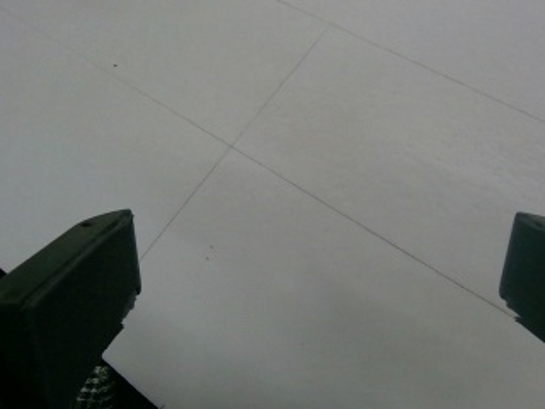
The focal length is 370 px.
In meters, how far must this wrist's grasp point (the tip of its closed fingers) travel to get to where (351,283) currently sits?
0.059

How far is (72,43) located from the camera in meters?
0.221

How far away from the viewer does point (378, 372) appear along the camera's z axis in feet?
0.480

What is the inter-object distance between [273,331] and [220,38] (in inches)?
6.37

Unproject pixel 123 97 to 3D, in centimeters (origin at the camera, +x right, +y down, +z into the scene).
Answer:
(-8.1, -5.8, 20.4)

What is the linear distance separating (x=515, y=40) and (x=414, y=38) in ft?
0.172

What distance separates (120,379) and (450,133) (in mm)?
186

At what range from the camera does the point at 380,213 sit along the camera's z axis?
168 mm

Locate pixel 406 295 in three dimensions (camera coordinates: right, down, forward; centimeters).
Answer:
(5.7, 3.9, 15.5)

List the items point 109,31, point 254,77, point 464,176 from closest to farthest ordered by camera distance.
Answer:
point 464,176, point 254,77, point 109,31

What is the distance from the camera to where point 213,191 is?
18.0 centimetres

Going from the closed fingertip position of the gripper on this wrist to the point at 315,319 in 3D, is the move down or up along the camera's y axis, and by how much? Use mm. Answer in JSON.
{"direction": "down", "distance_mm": 42}

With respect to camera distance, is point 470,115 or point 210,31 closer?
point 470,115

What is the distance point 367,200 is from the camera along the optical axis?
0.171 m

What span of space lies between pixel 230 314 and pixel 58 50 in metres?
0.185

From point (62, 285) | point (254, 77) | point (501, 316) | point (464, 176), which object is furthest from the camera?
point (254, 77)

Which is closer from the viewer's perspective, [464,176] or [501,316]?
[501,316]

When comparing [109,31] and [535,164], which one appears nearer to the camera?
[535,164]

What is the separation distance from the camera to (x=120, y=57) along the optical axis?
0.214m

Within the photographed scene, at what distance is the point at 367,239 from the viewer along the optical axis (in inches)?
6.47

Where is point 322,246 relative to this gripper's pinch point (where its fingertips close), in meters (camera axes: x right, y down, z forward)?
(0.010, 0.012, 0.054)

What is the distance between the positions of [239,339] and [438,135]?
0.133 meters

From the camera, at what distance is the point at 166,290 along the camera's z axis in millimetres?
166

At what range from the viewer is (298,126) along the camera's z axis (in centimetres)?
18.8

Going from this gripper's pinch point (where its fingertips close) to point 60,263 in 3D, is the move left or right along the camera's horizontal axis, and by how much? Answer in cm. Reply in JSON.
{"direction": "left", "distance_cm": 4.9}

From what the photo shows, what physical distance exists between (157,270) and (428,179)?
0.132 meters

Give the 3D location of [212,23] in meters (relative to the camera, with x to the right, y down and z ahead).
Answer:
(-0.035, -0.106, 0.217)
